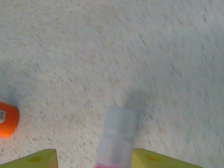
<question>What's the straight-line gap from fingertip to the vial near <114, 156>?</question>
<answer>10.5 centimetres.</answer>
